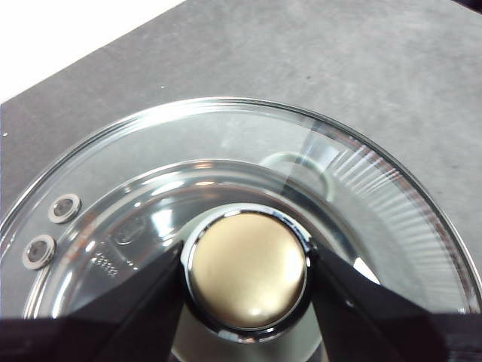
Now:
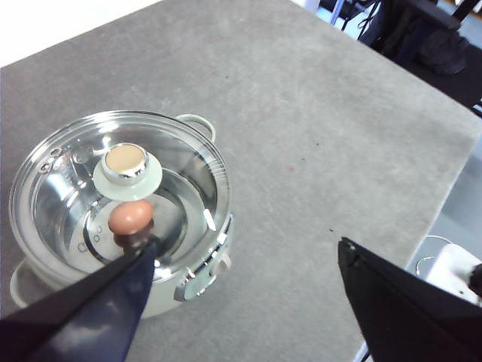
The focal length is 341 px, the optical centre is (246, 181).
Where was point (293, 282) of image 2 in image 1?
out of view
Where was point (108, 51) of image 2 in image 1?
[153, 57]
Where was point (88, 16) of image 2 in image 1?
[126, 14]
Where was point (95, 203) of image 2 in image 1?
hidden
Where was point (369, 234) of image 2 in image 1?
out of view
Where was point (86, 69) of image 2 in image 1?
[127, 84]
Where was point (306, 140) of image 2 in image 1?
[437, 162]
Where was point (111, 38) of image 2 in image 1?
[155, 40]
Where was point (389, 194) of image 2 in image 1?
out of view
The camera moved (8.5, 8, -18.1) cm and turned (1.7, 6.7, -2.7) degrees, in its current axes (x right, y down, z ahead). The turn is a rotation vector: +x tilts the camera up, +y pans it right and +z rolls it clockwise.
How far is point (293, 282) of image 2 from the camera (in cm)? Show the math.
Same point in image 1: out of view, so can't triangulate
Depth ≈ 51.3 cm
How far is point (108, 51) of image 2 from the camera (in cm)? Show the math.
Same point in image 1: (153, 57)
Lens distortion: small
Without the rotation = (153, 57) rotated by (-1.7, -6.7, 2.7) degrees = (116, 58)
Shift in x = 116 - 108 = 8 px, too small to triangulate
Depth ≈ 72.5 cm
